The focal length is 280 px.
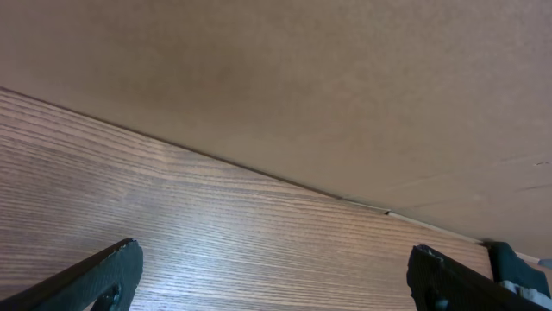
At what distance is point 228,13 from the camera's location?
0.545ft

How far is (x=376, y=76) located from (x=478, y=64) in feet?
0.205

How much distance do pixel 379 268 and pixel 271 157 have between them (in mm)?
283

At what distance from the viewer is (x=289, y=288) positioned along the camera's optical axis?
37.4 centimetres

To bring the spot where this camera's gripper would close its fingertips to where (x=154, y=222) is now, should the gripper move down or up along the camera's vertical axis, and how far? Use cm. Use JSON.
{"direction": "down", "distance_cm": 4.0}

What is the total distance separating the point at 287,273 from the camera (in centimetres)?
37.9

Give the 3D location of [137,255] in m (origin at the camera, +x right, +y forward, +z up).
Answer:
(-0.048, 0.095, -0.034)

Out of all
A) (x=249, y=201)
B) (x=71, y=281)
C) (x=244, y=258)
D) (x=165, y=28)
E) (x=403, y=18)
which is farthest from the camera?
(x=249, y=201)

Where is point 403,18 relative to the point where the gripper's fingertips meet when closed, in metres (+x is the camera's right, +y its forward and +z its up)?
(0.072, 0.061, 0.111)

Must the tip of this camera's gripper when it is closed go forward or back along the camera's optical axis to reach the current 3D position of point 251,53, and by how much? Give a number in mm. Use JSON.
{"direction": "forward", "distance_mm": 98}

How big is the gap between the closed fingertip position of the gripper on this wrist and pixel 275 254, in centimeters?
30.0

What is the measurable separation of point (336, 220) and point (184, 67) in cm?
33.7

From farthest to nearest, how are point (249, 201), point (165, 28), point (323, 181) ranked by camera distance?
point (323, 181) → point (249, 201) → point (165, 28)

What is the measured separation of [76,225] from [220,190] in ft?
0.514

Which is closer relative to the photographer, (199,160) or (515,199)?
(199,160)

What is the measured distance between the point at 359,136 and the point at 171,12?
0.198m

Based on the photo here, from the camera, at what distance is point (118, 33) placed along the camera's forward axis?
190 millimetres

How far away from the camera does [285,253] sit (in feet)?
1.270

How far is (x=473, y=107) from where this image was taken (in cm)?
22.0

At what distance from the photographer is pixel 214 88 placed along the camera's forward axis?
23.7 cm

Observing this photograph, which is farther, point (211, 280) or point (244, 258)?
point (244, 258)

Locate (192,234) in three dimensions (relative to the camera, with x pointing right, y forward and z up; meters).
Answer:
(-0.100, 0.331, -0.092)

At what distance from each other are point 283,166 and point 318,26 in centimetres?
23.0

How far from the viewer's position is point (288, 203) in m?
0.415

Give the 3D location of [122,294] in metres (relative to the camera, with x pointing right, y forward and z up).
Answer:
(-0.047, 0.084, -0.042)

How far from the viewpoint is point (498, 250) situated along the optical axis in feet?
2.139
